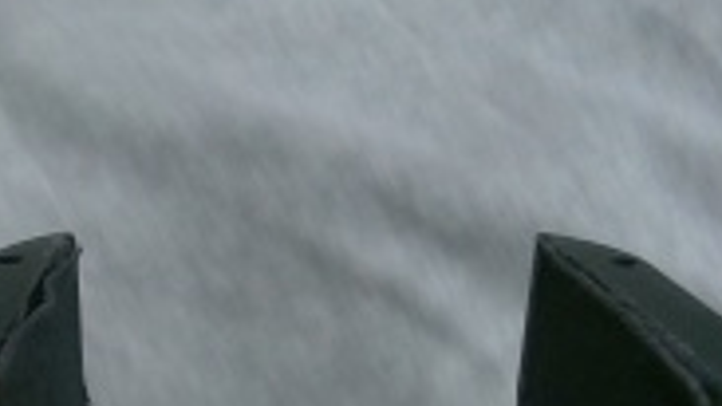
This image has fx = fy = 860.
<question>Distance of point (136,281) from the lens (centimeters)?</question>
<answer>The depth is 13.2 cm.</answer>
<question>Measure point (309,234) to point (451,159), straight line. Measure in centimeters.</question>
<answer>About 3.8 cm.</answer>
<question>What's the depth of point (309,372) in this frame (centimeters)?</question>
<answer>I'd estimate 13.2 cm.</answer>
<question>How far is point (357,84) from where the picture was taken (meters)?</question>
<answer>That's 0.180 m.</answer>
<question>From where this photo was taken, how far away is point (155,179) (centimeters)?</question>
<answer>Around 14.6 cm.</answer>
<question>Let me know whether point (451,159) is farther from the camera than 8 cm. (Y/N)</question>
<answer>Y.</answer>
